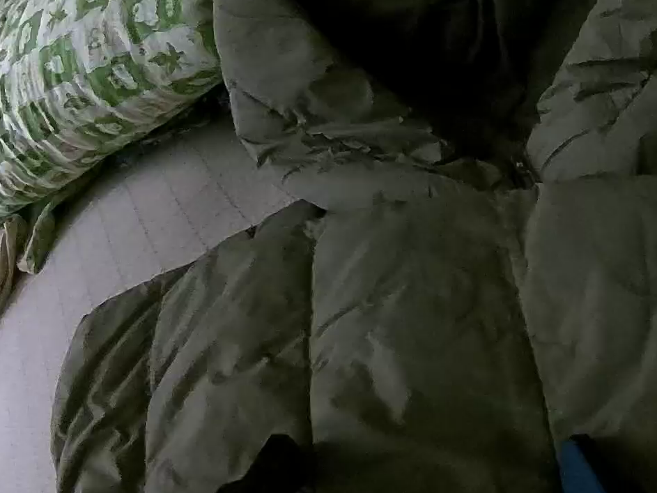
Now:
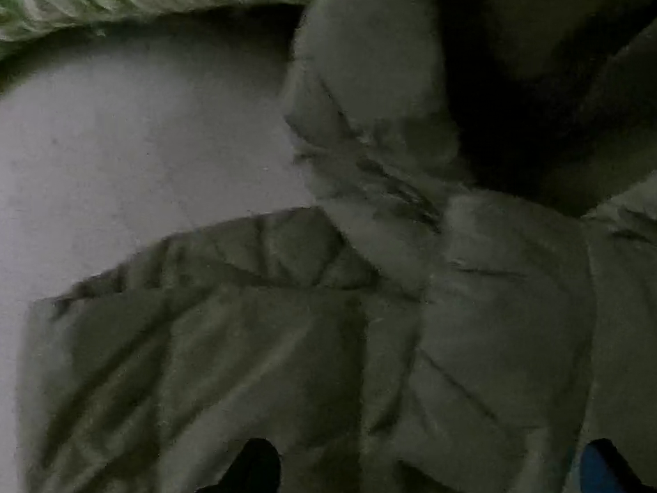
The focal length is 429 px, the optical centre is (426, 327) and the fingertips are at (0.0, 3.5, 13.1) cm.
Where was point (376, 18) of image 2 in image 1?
[252, 28]
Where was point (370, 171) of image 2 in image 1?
[316, 143]
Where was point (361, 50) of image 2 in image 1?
[255, 55]
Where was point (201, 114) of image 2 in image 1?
[215, 181]
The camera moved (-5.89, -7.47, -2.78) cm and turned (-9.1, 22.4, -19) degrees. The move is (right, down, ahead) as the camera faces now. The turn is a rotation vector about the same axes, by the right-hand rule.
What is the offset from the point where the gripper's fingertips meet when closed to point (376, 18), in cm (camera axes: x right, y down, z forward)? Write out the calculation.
Same point in image 1: (252, 28)
Lens distortion: too large to triangulate
Depth: about 13.9 cm
Right of the camera: about -2.0 cm
Down from the camera: about -12.4 cm
From the fingertips = (right, down, depth) - fingertips = (-2.0, -12.4, 13.9) - (0.0, 3.5, 13.1) = (-2.0, -15.9, 0.8) cm
Would the fingertips close on that exact spot? no
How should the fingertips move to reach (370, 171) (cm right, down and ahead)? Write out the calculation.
Same point in image 1: (316, 143)
Lens distortion: large, but it has little effect on this depth
With the camera's turn undone = (316, 143) rotated by (9.1, -22.4, 19) degrees = (192, -55)
Shift in y = -55 - 171 = -226 px
Pixels from centre = -55 - 327 = -382 px
Depth = (focal length * move down - pixels from centre * move ahead) / shift = (429 * (-7.47) - (-382) * (-2.78)) / (-226) = (-3204.63 - 1061.96) / (-226) = -4266.59 / (-226) = 18.9 cm
Right of the camera: about -2.6 cm
Down from the camera: about -7.2 cm
From the fingertips = (right, down, depth) - fingertips = (-2.6, -7.2, 18.9) - (0.0, 3.5, 13.1) = (-2.6, -10.7, 5.8) cm
Would the fingertips close on that exact spot? no
